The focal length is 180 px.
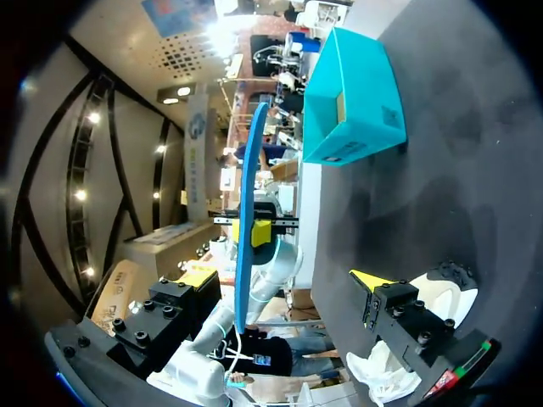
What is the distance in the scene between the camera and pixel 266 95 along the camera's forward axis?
552.4cm

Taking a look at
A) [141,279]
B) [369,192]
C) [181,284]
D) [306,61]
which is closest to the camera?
[181,284]

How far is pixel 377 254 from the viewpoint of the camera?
0.368m

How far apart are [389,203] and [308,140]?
38.4 centimetres

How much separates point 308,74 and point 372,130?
202.54 inches

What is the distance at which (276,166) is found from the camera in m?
1.470

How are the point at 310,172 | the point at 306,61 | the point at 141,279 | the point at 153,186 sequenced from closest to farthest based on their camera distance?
the point at 310,172
the point at 141,279
the point at 306,61
the point at 153,186

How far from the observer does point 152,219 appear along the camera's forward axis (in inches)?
206.95

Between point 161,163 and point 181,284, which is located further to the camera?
point 161,163

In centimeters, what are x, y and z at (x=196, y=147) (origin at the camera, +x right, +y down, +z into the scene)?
(-327.2, -226.5, 584.3)

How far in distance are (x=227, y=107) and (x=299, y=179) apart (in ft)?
19.405

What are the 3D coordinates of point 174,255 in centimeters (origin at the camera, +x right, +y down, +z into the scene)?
(-350.2, 151.0, 479.9)

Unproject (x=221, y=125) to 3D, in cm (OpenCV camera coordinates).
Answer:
(-242.5, -318.7, 606.9)

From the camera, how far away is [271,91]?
5406mm

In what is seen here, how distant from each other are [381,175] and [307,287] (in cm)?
127.9

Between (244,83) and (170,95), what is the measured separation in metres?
2.884

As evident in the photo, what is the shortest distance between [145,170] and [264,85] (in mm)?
5096

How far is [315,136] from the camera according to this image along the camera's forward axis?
0.611m

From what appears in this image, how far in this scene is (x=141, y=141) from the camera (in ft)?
13.864

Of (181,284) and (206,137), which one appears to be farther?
(206,137)

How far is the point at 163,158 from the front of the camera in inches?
213.50

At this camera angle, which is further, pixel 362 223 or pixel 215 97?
pixel 215 97

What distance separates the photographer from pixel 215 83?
4.805 meters
